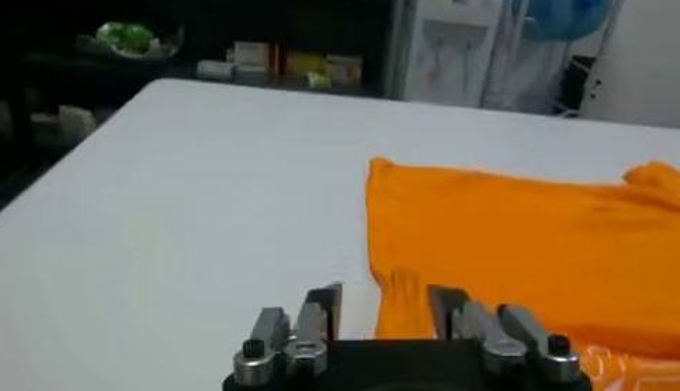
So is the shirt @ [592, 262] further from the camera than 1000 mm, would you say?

no

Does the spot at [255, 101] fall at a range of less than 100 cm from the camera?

yes

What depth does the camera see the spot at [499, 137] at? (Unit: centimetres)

about 64.0 cm

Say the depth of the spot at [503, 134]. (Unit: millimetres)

about 651 mm

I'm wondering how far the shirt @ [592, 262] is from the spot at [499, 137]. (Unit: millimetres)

about 275 mm

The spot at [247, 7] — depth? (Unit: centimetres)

about 189.4 cm

